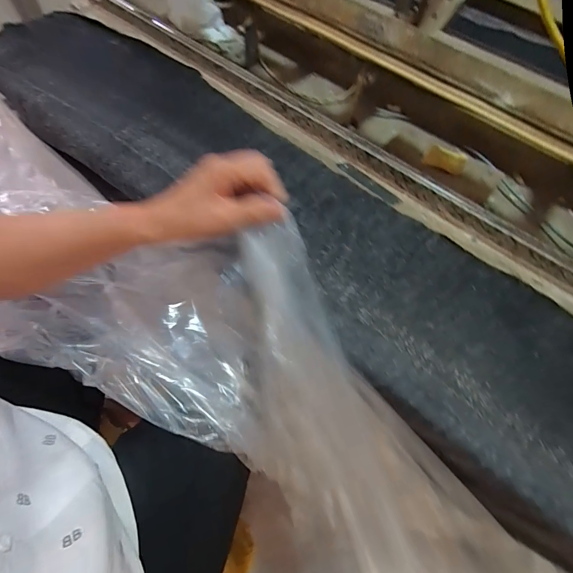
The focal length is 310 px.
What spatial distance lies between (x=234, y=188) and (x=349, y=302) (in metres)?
0.167

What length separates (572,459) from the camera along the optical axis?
283 mm

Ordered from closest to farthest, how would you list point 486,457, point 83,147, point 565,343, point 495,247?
point 486,457 < point 565,343 < point 495,247 < point 83,147

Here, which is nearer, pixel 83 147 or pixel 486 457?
pixel 486 457

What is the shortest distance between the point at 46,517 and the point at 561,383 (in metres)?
0.473

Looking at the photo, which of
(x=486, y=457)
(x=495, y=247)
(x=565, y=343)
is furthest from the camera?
(x=495, y=247)

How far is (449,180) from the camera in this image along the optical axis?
415mm

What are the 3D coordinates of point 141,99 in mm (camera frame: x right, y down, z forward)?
(-219, -282, 474)

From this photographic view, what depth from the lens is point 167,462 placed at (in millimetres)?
425

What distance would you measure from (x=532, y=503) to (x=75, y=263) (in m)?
0.479

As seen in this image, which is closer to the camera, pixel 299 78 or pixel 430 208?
pixel 430 208

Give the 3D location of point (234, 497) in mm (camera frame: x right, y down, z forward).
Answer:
(-69, 280, 417)

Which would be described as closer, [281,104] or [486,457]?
[486,457]

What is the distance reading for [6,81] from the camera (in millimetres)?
476

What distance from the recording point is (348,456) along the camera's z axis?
16.00 inches

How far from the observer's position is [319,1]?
0.345 metres

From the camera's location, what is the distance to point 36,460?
0.896ft

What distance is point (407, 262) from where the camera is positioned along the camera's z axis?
1.192 feet

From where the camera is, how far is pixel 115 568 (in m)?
0.241

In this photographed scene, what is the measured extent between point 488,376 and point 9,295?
0.513m

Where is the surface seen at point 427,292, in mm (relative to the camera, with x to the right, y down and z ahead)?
(156, 7, 349)

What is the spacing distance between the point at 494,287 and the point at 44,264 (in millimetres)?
480

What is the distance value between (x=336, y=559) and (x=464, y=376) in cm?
56.3
